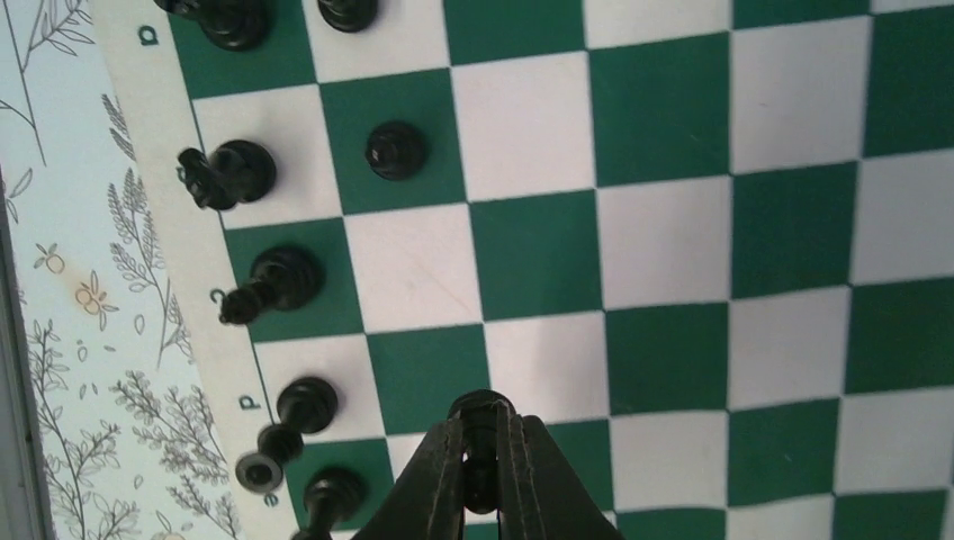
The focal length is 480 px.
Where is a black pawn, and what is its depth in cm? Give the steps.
Position in the image: (395, 152)
Edges: (366, 150), (425, 150)
Size in pixels = 425 - 366 = 59 px
True size ≈ 1.6 cm
Distance = focal length × true size / size in pixels = 480 × 1.6 / 59 = 13.0 cm
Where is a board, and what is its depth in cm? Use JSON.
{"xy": [654, 258], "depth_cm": 14.3}
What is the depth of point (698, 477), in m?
0.161
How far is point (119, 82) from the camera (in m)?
0.135
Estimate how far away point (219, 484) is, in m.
0.170
